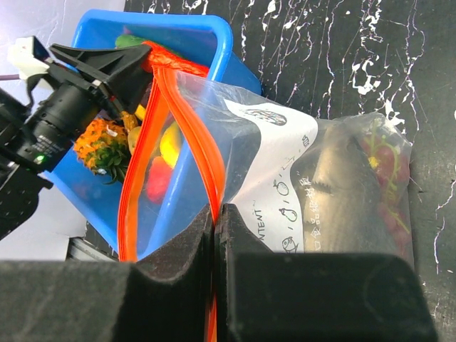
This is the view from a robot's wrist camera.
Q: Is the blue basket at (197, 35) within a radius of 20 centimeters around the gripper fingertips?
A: Nope.
